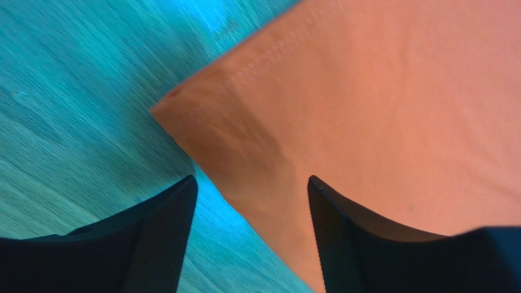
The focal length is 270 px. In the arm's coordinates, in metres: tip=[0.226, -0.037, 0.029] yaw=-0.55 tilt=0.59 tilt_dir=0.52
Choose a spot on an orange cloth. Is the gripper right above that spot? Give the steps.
Orange cloth: pixel (362, 98)
Where the gripper would land: (243, 168)
Offset right in the picture ≈ 0.081 m
Offset up in the picture ≈ 0.039 m
Picture right, in the arm's axes = (cos(yaw), sin(yaw)) = (cos(-0.55), sin(-0.55)) = (0.853, -0.523)
Picture up, in the arm's axes = (-sin(yaw), cos(yaw)) = (0.523, 0.853)
Move = offset right × picture right + offset up × picture up = 0.081 × (0.853, -0.523) + 0.039 × (0.523, 0.853) = (0.089, -0.009) m
Goal = tip + move = (0.226, -0.037) + (0.089, -0.009) = (0.315, -0.046) m
Distance to move = √(0.089² + (-0.009)²) = 0.089 m
Lined up (within 0.02 m)? 0.089 ≥ 0.02, so no
